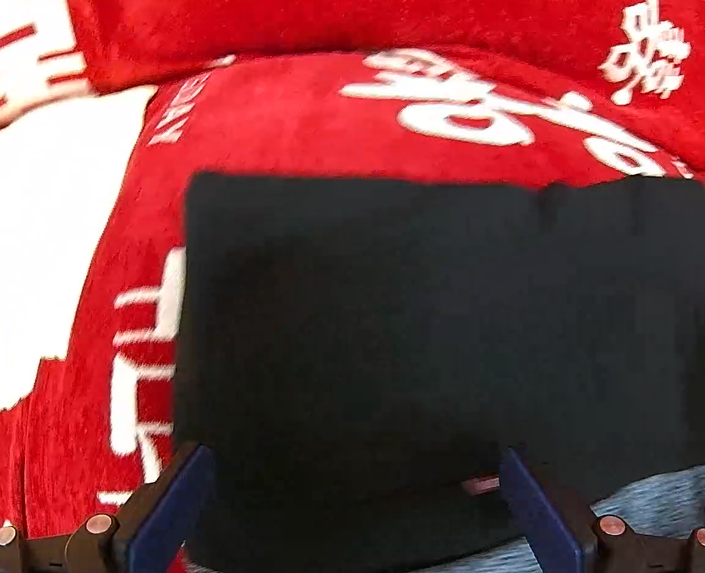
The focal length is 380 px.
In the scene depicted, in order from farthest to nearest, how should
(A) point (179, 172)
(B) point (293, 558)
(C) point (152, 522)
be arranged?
(A) point (179, 172)
(B) point (293, 558)
(C) point (152, 522)

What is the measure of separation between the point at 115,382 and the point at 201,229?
100mm

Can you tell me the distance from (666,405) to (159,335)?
256 millimetres

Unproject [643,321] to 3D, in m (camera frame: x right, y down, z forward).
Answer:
(0.132, 0.011, 0.134)

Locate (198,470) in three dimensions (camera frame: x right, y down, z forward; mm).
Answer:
(-45, 52, 93)

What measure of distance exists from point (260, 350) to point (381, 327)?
44mm

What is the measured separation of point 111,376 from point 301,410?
0.418 feet

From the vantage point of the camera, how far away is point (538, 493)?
75 mm

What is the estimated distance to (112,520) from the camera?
0.060 meters

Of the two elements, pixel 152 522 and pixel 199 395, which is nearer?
pixel 152 522

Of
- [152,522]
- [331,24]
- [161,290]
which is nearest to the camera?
[152,522]

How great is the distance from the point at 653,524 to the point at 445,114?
0.325 metres

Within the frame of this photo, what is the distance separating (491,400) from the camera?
0.124m

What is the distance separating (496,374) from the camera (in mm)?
127

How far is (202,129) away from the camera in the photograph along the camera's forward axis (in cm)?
28.2

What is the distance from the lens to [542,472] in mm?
82

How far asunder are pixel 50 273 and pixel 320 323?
0.721 feet

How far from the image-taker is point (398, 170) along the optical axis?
25.3 centimetres

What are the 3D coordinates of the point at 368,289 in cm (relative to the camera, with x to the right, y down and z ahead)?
(0.6, 0.1, 13.9)

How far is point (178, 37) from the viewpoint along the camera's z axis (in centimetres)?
30.7

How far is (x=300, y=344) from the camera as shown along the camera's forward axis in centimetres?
13.1

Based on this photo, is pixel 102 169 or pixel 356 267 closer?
pixel 356 267

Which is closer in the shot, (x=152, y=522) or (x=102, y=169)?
(x=152, y=522)
